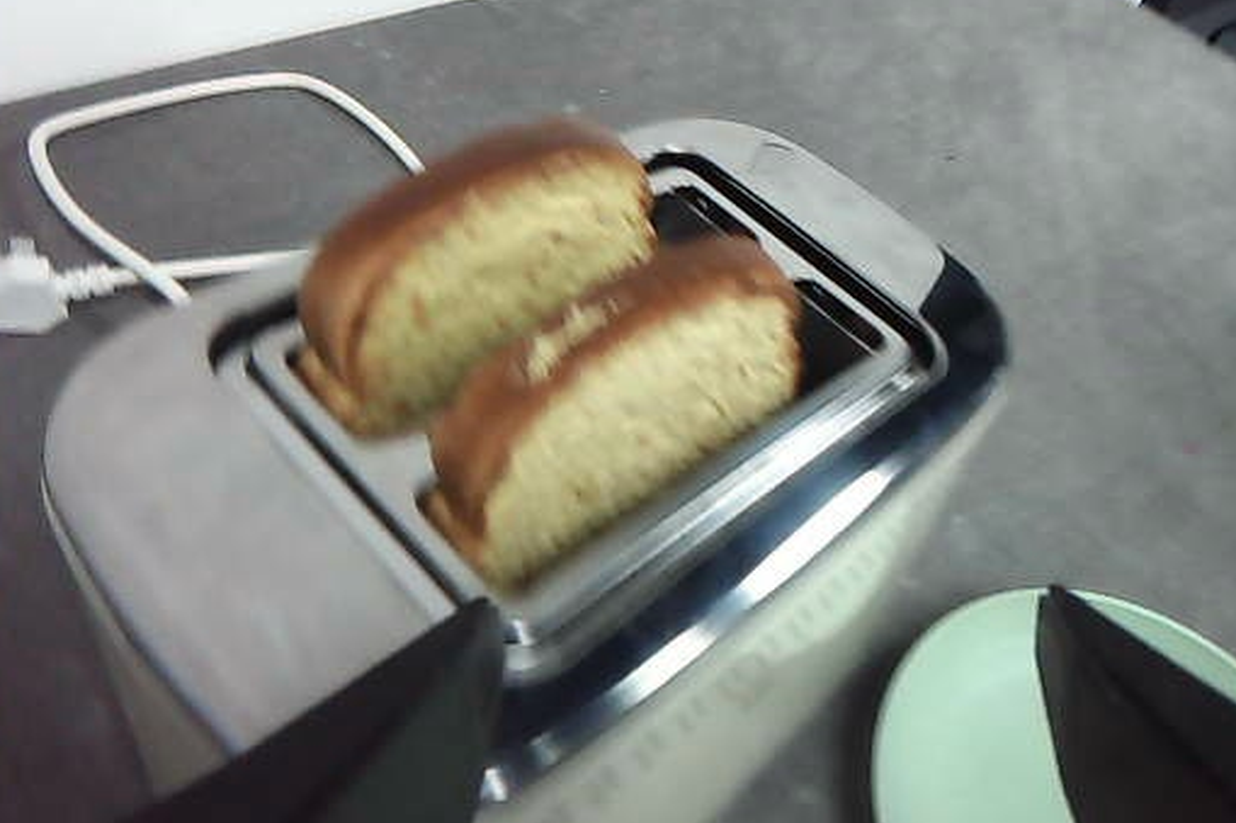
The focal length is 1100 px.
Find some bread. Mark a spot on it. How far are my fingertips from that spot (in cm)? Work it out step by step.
Where the fingertips would meet: pixel (782, 623), depth ≈ 12.3 cm
Bread: pixel (622, 409), depth ≈ 25.7 cm
Ahead = object depth - fingertip depth = 25.7 - 12.3 = 13.4 cm
Right of the fingertips ≈ -3.6 cm
Down from the fingertips ≈ -1.8 cm
Distance = sqrt(ahead^2 + right^2 + down^2) = sqrt(13.4^2 + (-3.6)^2 + (-1.8)^2) = 14.0 cm
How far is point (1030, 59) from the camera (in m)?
0.896
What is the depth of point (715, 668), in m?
0.263
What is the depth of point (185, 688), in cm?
21.7
